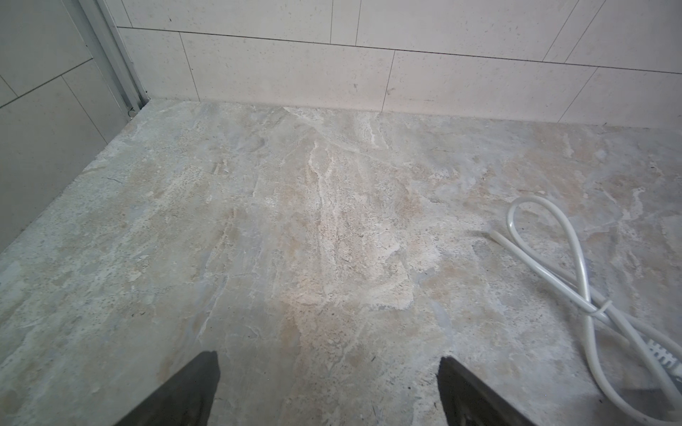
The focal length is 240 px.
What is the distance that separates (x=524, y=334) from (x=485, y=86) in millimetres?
384

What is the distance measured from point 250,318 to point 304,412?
0.213 feet

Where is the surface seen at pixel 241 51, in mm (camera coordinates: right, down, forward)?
(-128, -240, 349)

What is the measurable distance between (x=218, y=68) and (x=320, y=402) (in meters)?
0.424

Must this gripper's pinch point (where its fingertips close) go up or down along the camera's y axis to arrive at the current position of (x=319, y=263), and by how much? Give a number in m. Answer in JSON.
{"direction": "up", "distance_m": 0.022}

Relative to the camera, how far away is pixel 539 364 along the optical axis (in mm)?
162

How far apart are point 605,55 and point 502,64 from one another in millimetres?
157

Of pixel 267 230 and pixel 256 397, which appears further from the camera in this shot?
pixel 267 230

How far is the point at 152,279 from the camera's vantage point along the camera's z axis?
180 millimetres

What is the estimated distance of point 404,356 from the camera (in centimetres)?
16.0

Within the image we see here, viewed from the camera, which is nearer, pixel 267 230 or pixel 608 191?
pixel 267 230

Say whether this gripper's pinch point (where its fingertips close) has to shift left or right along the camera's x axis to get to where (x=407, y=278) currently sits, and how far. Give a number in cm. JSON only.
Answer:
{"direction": "right", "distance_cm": 6.5}

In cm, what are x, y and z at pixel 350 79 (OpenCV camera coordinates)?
(3.3, -22.0, 38.1)

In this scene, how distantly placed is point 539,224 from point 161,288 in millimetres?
354

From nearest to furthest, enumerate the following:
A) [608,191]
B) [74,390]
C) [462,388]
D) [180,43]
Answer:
1. [462,388]
2. [74,390]
3. [608,191]
4. [180,43]

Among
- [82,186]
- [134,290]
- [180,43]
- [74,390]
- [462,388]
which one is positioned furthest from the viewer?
[180,43]

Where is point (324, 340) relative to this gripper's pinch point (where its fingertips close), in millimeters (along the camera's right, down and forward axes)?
(-2, 22, 68)

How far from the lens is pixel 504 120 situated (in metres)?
0.392

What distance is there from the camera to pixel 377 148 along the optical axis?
315 mm

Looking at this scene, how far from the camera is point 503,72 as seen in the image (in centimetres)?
38.3

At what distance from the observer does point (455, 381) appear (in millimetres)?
85

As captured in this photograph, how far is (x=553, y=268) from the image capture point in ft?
0.643

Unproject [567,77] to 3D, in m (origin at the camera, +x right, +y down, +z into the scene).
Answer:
(0.390, -0.228, 0.391)

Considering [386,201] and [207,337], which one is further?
[386,201]

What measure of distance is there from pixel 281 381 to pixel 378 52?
0.407 m

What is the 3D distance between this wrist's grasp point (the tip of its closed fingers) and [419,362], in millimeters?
94

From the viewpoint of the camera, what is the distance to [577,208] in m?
0.269
